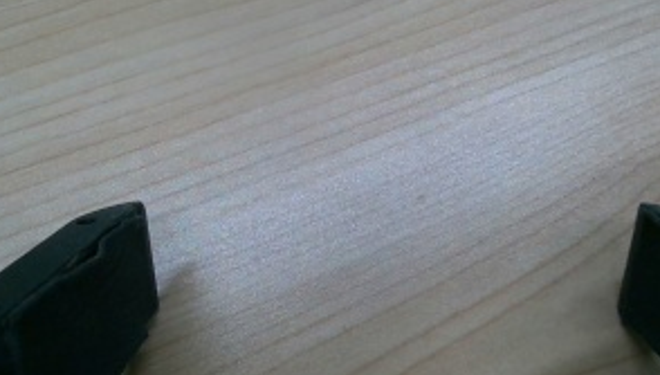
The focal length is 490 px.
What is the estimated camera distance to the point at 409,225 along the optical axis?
105 mm

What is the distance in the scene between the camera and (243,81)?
0.124 m

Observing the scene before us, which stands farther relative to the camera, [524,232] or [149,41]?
[149,41]

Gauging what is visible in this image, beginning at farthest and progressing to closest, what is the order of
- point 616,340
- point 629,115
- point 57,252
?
point 629,115, point 616,340, point 57,252

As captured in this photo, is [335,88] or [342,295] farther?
[335,88]

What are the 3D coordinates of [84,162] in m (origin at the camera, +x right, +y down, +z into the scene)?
(-0.057, -0.006, 0.114)

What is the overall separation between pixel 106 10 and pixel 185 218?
0.229 ft

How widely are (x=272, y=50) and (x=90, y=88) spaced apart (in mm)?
47

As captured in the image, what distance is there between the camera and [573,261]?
0.332 feet

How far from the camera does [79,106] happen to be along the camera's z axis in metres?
0.121

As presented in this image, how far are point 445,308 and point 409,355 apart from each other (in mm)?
12

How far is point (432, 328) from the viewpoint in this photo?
95 mm

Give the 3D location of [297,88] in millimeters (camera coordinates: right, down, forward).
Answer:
(-8, -25, 123)

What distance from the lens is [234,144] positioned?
11.5 centimetres

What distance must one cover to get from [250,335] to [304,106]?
55 mm

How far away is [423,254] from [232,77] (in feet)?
0.213

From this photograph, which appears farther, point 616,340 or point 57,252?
point 616,340

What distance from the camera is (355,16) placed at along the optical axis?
0.133 m

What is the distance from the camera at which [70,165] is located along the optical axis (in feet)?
0.373

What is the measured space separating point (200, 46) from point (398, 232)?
0.236 feet

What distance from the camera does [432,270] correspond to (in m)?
0.101

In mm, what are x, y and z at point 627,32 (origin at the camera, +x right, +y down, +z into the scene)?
(80, -42, 130)

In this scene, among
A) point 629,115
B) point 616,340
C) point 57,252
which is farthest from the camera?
point 629,115
